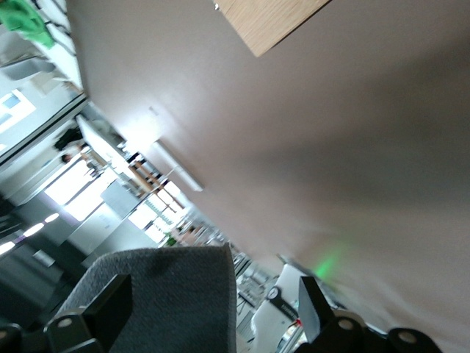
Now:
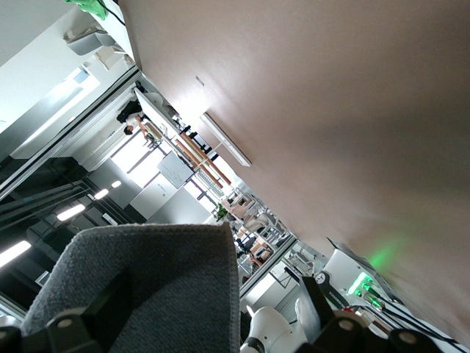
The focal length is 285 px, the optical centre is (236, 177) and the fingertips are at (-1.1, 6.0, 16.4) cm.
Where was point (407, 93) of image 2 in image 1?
[333, 125]
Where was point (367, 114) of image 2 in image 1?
[303, 141]
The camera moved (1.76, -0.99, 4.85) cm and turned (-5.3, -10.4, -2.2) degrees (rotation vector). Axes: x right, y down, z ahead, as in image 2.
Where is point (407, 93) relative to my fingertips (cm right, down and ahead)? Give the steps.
In image 1: (333, 125)
Lens distortion: small, but the parallax is too slight for a reliable depth
Depth ≈ 24.8 cm
Right of the camera ≈ 15.1 cm
Down from the camera ≈ -7.4 cm
From the fingertips = (right, down, depth) − fingertips = (15.1, -7.4, 24.8) − (-1.1, 6.0, 16.4) = (16.2, -13.4, 8.4) cm
Between the fingers? no
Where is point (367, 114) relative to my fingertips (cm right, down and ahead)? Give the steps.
In image 1: (303, 141)
Lens distortion: small
With the camera's turn undone = (303, 141) rotated by (5.3, 10.4, 2.2) degrees = (364, 114)
Disparity in x = 364 − 367 = -3 px, too small to triangulate
Depth ≈ 31.3 cm
Right of the camera = (x − centre x) × depth ÷ focal length = (367 − 236) × 31.3 ÷ 285 = 14.4 cm
Down from the camera = (y − centre y) × depth ÷ focal length = (114 − 177) × 31.3 ÷ 285 = -6.9 cm
From the fingertips = (right, down, depth) − fingertips = (14.4, -6.9, 31.3) − (-1.1, 6.0, 16.4) = (15.5, -12.9, 14.9) cm
Between the fingers? no
